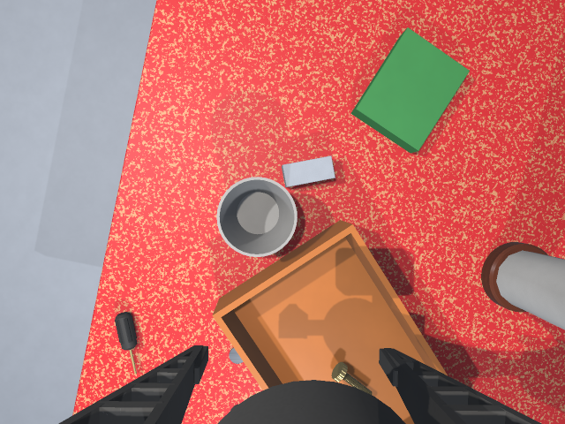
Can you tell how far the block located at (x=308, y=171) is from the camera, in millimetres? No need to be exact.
433 millimetres
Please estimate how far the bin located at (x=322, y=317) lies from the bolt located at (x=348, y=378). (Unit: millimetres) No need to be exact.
81 millimetres
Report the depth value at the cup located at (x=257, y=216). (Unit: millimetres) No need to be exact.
455 millimetres
